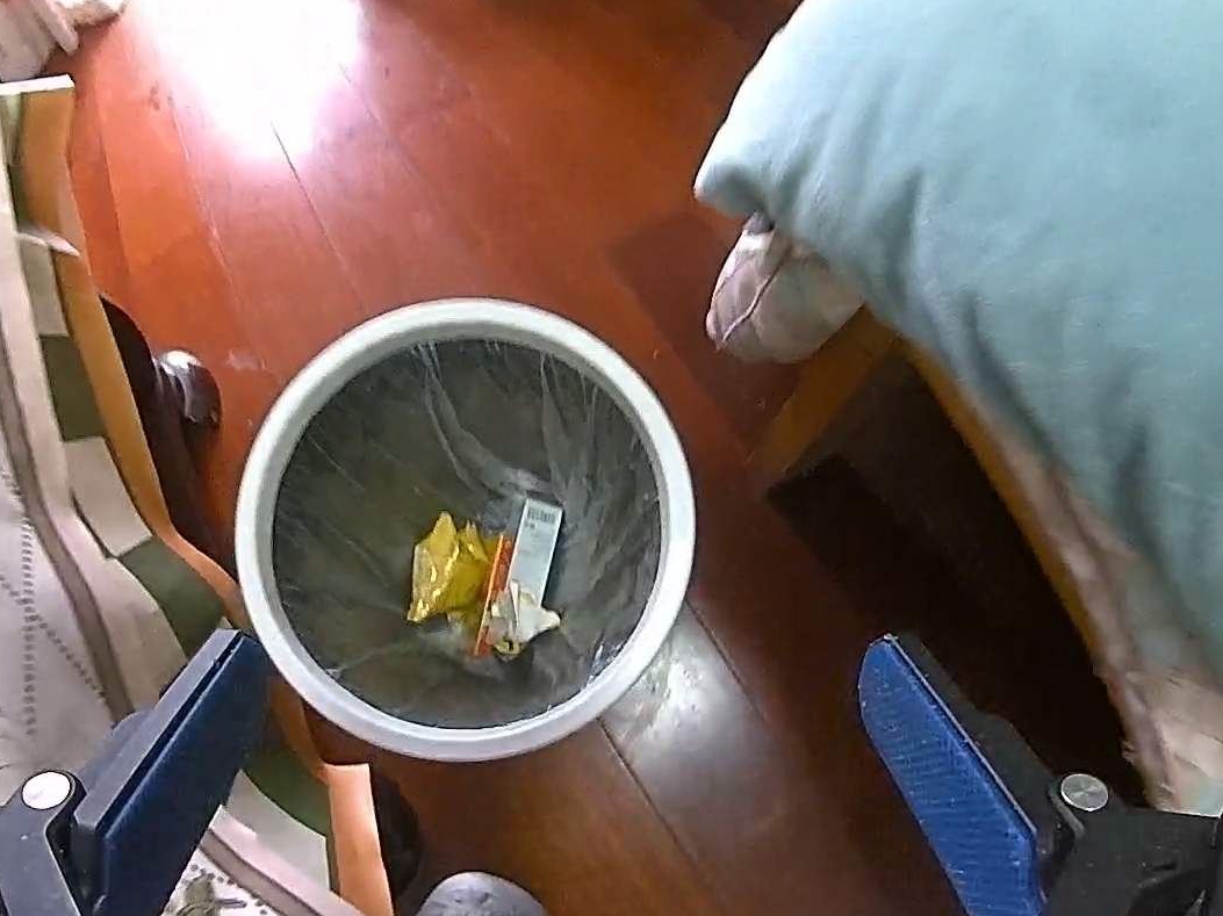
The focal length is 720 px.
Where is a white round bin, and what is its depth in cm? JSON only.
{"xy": [416, 338], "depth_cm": 40.8}
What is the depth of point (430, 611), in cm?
54.0
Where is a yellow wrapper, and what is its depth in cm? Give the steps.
Pixel: (454, 557)
Endpoints: (446, 612), (455, 523)
Size in pixels = sqrt((455 - 446)**2 + (612 - 523)**2) = 89 px
Physical size ~ 7.1 cm
Depth = focal length * physical size / size in pixels = 720 * 7.1 / 89 = 57.4 cm
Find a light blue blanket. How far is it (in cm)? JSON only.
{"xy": [1132, 138], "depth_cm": 13.1}
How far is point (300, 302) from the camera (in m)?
0.735
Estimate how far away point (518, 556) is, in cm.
57.8
